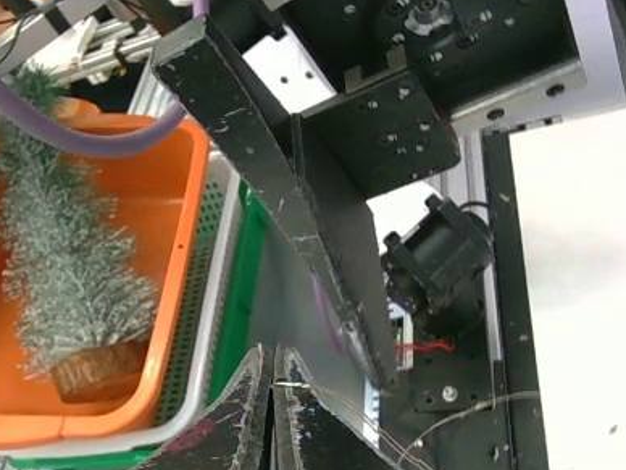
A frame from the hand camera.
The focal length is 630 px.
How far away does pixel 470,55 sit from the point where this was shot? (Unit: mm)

I'd say 206 millimeters.

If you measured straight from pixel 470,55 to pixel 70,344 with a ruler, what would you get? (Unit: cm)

I'd say 45.2 centimeters.

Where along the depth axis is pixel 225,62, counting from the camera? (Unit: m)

Somewhere near 0.174 meters.

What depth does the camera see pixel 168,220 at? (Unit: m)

Maybe 0.755 meters.

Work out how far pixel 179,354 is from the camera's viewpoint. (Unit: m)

It's roughly 0.557 meters from the lens.

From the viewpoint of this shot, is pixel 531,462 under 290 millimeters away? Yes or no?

No

